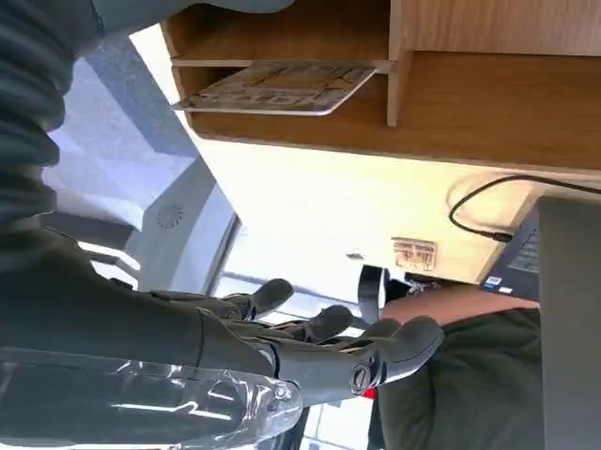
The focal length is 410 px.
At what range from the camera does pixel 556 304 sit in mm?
293

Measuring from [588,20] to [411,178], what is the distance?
0.25 meters

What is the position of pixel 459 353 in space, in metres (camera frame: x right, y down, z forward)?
(0.350, 0.284, 0.864)

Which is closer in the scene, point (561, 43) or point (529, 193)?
point (561, 43)

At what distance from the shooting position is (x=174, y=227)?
1295mm

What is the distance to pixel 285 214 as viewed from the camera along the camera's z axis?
560mm

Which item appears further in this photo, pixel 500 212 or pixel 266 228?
pixel 266 228

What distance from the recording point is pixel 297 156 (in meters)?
0.43

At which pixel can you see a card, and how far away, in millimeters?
(281, 90), 133 millimeters

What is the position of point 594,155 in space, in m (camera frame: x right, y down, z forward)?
(0.108, -0.026, 0.140)

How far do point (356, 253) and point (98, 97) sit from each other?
61.37 inches

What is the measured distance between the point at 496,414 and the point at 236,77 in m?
0.86

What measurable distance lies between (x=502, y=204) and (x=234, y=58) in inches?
12.95

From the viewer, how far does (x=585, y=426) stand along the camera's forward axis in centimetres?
23.9

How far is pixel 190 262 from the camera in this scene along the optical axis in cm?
129.7

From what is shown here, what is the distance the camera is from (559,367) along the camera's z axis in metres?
0.26

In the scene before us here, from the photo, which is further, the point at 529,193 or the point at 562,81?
the point at 529,193

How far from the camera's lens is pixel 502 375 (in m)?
0.80
